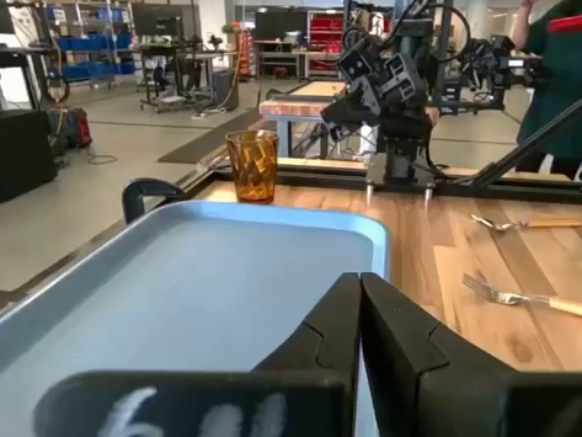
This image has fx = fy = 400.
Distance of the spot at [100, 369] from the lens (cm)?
35.3 cm
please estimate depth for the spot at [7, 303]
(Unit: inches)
75.5 in
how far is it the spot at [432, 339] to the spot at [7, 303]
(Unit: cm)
229.6 cm
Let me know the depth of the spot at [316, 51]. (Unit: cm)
483.3 cm
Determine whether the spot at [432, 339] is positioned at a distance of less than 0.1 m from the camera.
yes
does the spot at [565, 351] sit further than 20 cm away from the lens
yes
